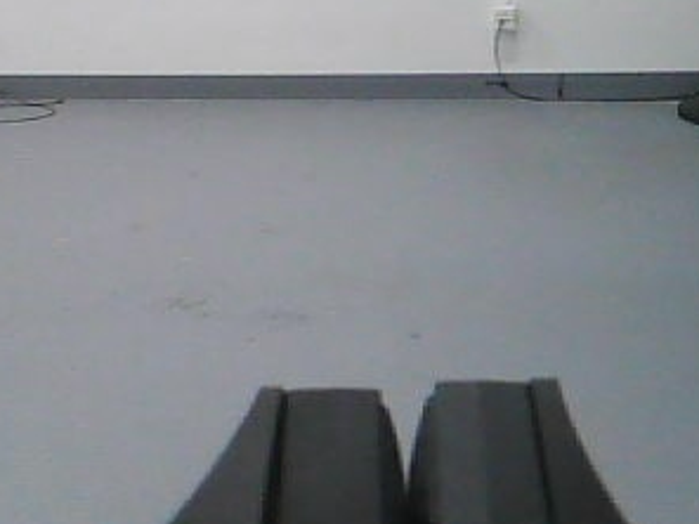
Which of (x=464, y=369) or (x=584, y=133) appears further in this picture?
(x=584, y=133)

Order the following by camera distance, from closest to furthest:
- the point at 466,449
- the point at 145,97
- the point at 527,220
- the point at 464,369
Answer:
the point at 466,449, the point at 464,369, the point at 527,220, the point at 145,97

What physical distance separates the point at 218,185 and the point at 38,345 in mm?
1022

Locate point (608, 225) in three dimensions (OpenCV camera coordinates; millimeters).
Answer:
(644, -90, 2881)

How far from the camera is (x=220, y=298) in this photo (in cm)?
255.1

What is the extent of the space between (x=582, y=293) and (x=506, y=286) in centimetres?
16.4

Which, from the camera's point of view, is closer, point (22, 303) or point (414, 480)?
point (414, 480)

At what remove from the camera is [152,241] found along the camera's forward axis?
290.4 cm

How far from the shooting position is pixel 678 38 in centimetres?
395.6

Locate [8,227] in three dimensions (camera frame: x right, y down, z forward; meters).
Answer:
(-0.872, -0.090, 3.043)

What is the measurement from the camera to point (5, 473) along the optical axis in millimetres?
1936

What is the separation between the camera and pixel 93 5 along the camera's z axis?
420.8 centimetres

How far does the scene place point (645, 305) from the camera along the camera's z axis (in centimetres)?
243.0

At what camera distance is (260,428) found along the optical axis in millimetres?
128

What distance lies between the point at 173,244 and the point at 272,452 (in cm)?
279.4

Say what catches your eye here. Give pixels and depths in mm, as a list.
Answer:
- grey floor (31, 317): 2511 mm

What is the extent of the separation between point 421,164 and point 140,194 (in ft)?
2.67

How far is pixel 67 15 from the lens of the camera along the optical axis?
4.23 metres
